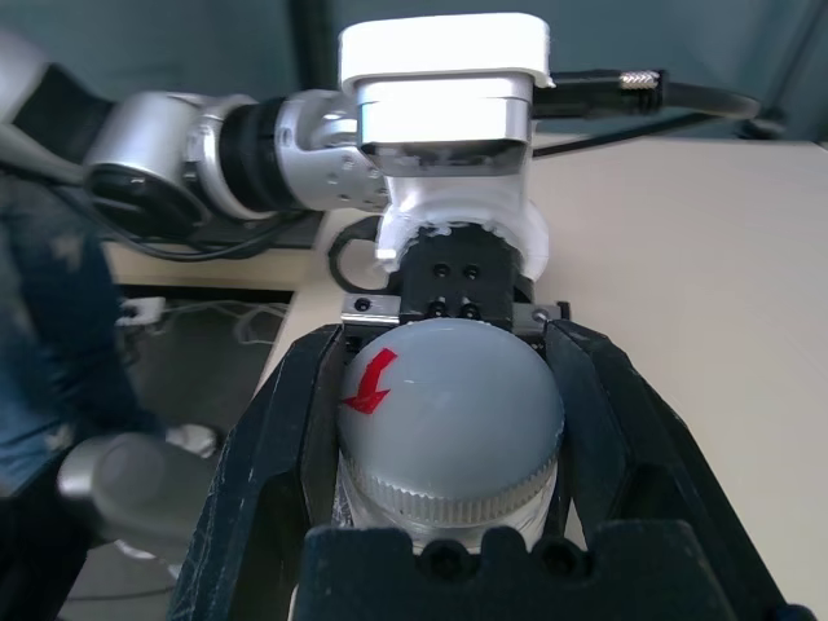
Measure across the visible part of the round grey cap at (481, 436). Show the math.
Actual span ≈ 4.6 cm
Edge pixels: (339, 436), (562, 436)
Span in pixels = 562 - 339 = 223 px
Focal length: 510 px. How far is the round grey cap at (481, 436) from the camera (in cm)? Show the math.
Depth = focal length × actual span / span in pixels = 510 × 4.6 / 223 = 10.5 cm
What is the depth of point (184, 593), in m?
0.063
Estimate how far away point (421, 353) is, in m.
0.116
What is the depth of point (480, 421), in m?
0.103
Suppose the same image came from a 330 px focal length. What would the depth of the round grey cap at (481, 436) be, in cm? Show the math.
Depth = focal length × actual span / span in pixels = 330 × 4.6 / 223 = 6.8 cm
